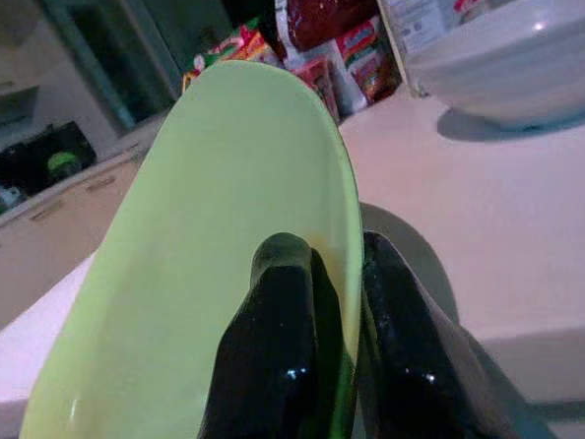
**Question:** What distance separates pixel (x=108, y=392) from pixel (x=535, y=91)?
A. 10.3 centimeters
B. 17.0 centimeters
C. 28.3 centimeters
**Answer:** C.

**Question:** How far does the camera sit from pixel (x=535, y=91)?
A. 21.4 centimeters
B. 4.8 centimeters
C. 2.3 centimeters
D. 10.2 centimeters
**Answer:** A.

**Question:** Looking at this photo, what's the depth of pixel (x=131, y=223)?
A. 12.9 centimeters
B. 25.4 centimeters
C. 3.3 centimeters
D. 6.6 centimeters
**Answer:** B.

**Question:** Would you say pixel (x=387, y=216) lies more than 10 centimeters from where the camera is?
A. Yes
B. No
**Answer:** A.

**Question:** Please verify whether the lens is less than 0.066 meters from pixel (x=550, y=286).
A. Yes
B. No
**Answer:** B.

